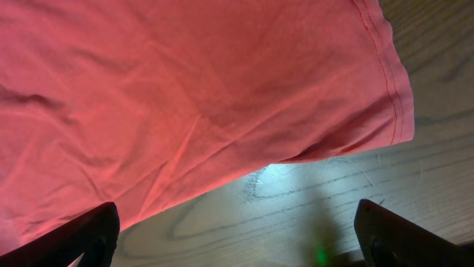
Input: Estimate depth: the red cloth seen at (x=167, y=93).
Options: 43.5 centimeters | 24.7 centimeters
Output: 24.7 centimeters
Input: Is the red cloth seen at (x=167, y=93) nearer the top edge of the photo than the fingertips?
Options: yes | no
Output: yes
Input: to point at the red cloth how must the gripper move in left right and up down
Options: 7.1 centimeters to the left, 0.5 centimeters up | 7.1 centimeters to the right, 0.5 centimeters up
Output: 7.1 centimeters to the left, 0.5 centimeters up
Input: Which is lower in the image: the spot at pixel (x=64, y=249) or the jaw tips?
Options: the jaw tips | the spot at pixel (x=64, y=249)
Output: the spot at pixel (x=64, y=249)
